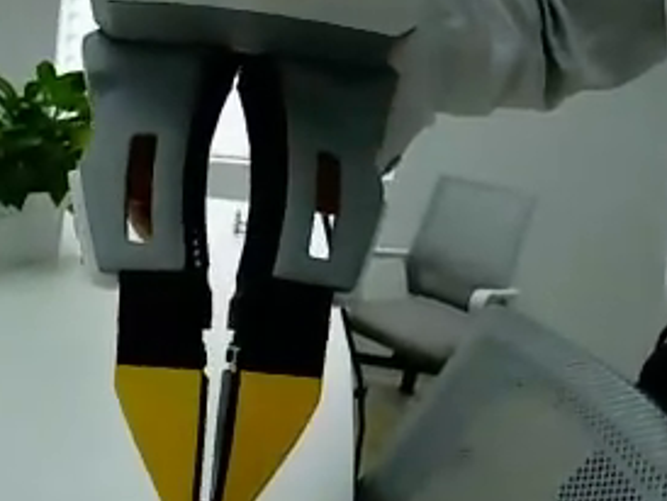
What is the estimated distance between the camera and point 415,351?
4.669 ft

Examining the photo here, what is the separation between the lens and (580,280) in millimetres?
2386

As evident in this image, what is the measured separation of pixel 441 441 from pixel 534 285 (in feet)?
7.510

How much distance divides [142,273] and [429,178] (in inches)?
92.75

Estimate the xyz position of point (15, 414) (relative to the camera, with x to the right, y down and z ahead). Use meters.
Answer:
(-0.250, 0.131, 0.338)

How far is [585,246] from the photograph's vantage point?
7.737ft

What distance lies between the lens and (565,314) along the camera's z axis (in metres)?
2.416

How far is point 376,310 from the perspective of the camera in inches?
64.95

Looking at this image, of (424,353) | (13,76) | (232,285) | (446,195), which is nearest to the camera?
(232,285)

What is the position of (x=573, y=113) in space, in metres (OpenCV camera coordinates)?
(1.205, -0.677, 2.267)

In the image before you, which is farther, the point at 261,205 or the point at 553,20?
the point at 553,20

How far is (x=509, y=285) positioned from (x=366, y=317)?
1.789 ft

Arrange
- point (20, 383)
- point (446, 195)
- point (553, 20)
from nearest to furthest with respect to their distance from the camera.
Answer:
point (553, 20)
point (20, 383)
point (446, 195)

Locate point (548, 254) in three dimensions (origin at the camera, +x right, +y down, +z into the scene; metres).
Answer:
(1.072, -0.008, 2.381)

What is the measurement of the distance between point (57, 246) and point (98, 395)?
1.723 ft

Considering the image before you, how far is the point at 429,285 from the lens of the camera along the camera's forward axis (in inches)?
75.72

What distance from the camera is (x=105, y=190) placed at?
0.111 meters

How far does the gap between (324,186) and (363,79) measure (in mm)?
32

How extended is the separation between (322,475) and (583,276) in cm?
240.0

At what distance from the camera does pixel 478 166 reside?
2.361 metres

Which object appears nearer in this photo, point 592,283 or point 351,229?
point 351,229

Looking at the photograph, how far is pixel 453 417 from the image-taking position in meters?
0.319
